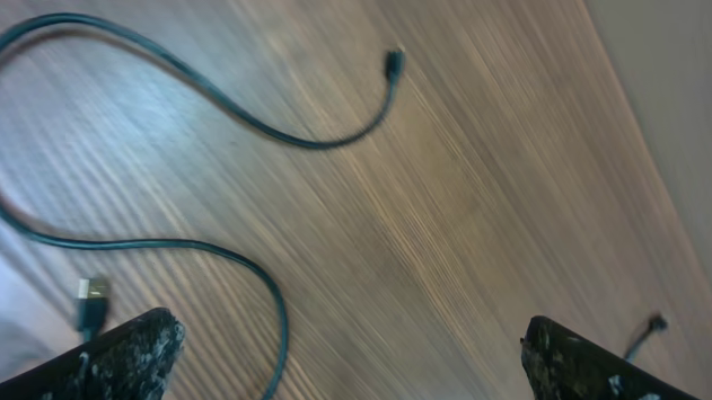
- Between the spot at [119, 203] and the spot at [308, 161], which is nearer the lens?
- the spot at [119, 203]
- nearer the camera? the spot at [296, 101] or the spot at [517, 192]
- The spot at [296, 101] is closer.
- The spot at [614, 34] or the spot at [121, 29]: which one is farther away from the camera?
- Farther: the spot at [614, 34]
